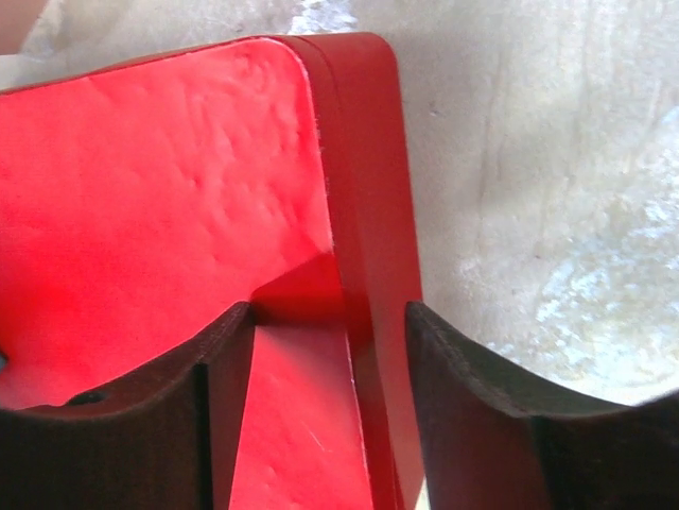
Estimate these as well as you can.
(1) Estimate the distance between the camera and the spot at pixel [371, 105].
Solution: 143 mm
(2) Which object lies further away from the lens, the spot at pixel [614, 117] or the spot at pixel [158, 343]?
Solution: the spot at pixel [158, 343]
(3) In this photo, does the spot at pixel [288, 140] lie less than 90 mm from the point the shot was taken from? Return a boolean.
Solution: false
